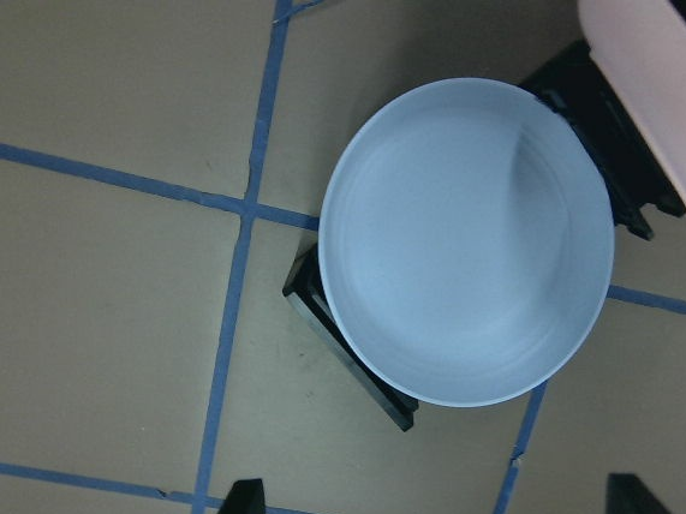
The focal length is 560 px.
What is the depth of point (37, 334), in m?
0.396
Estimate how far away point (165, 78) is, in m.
0.356
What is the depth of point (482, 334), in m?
0.387
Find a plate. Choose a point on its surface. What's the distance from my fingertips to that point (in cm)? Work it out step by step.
Where the fingertips would meet: pixel (430, 490), depth ~ 16.0 cm
Plate: pixel (465, 243), depth ~ 38.2 cm
Forward = object depth - fingertip depth = 38.2 - 16.0 = 22.2 cm
Right of the fingertips ~ 4.1 cm
Down from the fingertips ~ -9.0 cm
Distance = sqrt(forward**2 + right**2 + down**2) = sqrt(22.2**2 + 4.1**2 + (-9.0)**2) = 24.3 cm
